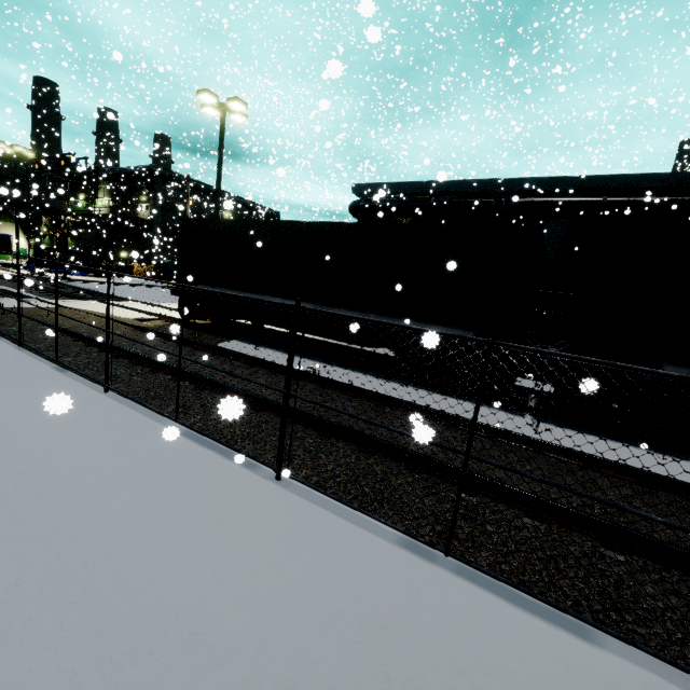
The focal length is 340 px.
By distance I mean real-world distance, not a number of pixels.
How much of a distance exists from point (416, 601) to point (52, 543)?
308 cm

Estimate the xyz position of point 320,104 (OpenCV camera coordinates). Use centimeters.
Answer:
(-37, -363, 520)

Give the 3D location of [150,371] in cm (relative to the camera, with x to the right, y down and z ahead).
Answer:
(-409, 56, 725)

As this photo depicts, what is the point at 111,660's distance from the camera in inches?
85.4

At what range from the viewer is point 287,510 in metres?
3.71

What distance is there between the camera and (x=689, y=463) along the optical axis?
6129 mm

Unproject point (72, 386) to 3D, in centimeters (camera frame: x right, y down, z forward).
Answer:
(-502, 77, 636)

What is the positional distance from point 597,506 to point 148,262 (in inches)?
2144

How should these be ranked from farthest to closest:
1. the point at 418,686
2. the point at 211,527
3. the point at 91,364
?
the point at 91,364
the point at 211,527
the point at 418,686

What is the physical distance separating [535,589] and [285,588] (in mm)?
2207

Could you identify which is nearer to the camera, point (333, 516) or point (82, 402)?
point (333, 516)

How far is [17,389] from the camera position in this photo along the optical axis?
19.4ft

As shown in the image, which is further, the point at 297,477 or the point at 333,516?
the point at 297,477

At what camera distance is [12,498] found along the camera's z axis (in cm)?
336

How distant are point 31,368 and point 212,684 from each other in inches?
301

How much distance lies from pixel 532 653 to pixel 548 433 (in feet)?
16.8

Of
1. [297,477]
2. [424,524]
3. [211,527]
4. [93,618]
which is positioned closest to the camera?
[93,618]

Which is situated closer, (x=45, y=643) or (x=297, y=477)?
(x=45, y=643)

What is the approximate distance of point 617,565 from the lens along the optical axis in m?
3.35

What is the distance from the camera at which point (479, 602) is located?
2.89 m

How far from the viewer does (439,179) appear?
5.00 meters

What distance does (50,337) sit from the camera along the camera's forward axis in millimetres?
8953

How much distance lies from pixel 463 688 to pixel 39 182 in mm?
38194
